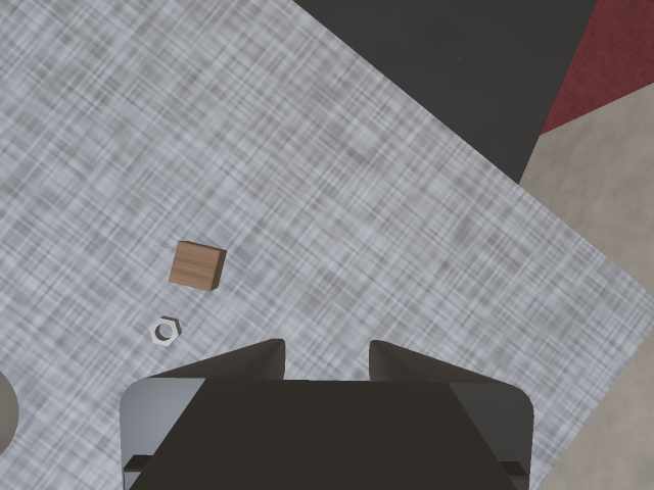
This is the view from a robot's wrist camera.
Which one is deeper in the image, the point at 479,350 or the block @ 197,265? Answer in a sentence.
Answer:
Seen from the camera, of the block @ 197,265 and the point at 479,350 the further one is the point at 479,350.
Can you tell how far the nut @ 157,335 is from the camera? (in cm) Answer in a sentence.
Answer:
Along the camera's viewing axis, the nut @ 157,335 is 26 centimeters out.
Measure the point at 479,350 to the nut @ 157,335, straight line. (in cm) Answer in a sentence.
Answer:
From the point at 479,350 to the nut @ 157,335 it is 21 centimeters.
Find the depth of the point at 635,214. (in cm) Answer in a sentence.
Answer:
The camera sees the point at 635,214 at a depth of 64 centimeters.
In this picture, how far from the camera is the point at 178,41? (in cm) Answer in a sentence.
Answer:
Seen from the camera, the point at 178,41 lies at a depth of 27 centimeters.
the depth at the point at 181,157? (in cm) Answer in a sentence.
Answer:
The distance between the lens and the point at 181,157 is 27 centimeters.
